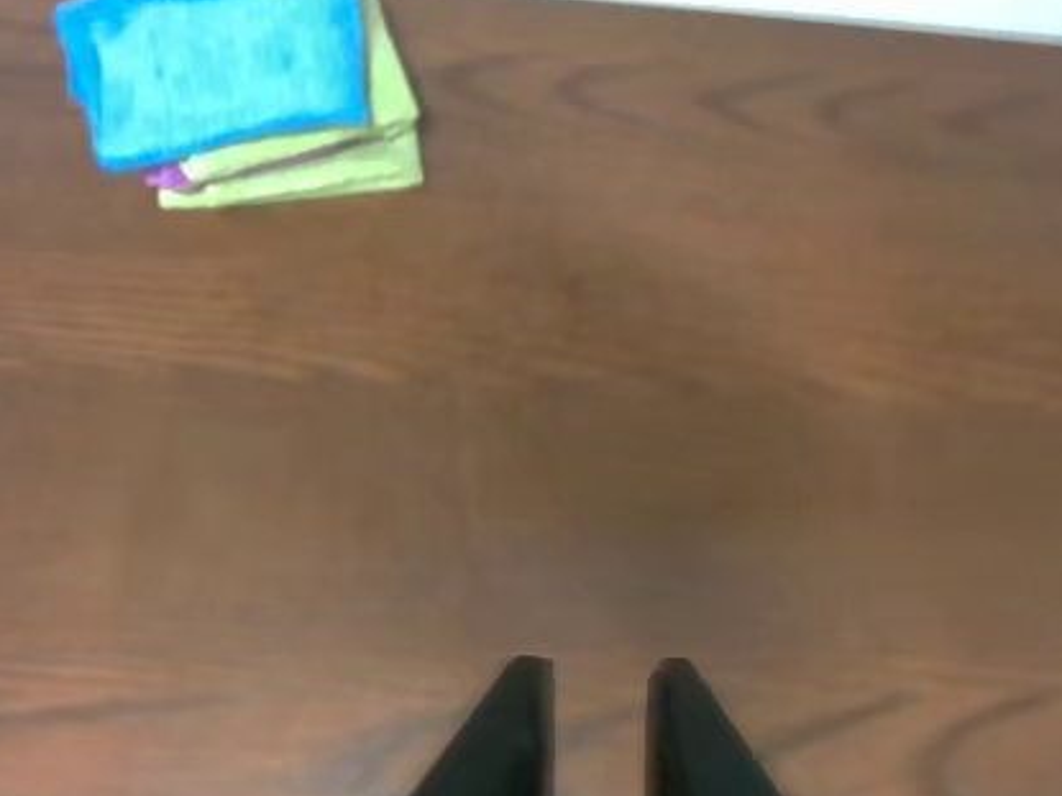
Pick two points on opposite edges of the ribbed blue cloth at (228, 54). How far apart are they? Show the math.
Actual span ≈ 17.3 cm
Edge pixels: (71, 86), (362, 28)
Span in pixels = √((362 - 71)² + (86 - 28)²) = 297 px
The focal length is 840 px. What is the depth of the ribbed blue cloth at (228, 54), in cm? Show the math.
Depth = focal length × actual span / span in pixels = 840 × 17.3 / 297 = 48.9 cm
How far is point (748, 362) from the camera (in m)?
0.528
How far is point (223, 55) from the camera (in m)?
0.488
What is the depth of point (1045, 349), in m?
0.559
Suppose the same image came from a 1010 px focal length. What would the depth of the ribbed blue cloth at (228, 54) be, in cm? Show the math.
Depth = focal length × actual span / span in pixels = 1010 × 17.3 / 297 = 58.8 cm
